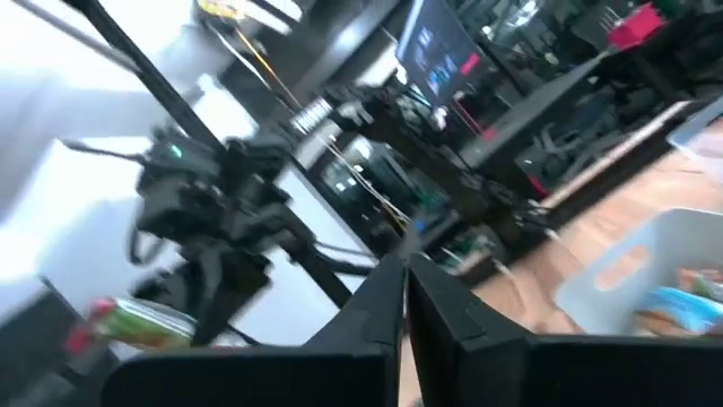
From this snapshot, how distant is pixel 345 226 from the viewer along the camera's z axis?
4142mm

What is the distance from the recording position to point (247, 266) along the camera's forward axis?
33.1cm

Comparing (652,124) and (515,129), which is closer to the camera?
(652,124)

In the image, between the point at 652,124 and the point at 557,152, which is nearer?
the point at 652,124

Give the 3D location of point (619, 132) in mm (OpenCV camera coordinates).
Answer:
(2371, -679, 3380)

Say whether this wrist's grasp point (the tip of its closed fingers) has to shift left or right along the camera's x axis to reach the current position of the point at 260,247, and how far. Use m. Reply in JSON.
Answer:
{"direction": "left", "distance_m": 0.106}

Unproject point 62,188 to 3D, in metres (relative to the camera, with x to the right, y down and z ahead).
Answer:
(-1.834, -0.107, 2.204)

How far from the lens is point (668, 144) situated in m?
0.62

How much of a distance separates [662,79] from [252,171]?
296.2 cm

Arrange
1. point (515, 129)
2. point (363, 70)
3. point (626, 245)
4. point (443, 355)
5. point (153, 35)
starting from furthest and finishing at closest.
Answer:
point (363, 70), point (153, 35), point (515, 129), point (626, 245), point (443, 355)

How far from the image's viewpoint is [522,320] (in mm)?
506

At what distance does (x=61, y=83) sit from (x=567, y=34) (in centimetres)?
418.7

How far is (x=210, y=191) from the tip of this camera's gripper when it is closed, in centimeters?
28.5

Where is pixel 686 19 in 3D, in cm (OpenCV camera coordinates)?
(165.9, -95.9, 187.8)

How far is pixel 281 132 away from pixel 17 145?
2745mm

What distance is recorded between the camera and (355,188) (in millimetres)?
4158

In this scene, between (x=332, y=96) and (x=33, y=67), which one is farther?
(x=33, y=67)

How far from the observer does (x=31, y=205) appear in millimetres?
2131

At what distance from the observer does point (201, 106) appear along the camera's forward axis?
368.5cm

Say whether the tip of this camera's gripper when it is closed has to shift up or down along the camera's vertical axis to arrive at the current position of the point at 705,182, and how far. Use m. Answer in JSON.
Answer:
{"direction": "up", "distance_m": 0.049}

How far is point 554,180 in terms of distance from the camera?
338.0cm

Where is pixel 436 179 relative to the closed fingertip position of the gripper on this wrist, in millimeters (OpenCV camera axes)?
(121, -67, 564)

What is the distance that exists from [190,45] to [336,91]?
3537 mm

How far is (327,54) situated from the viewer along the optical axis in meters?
3.96

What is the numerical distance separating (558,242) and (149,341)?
60.4cm

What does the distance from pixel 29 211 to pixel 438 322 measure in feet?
9.33

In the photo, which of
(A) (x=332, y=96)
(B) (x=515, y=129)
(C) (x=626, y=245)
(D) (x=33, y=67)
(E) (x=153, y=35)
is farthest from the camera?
(E) (x=153, y=35)
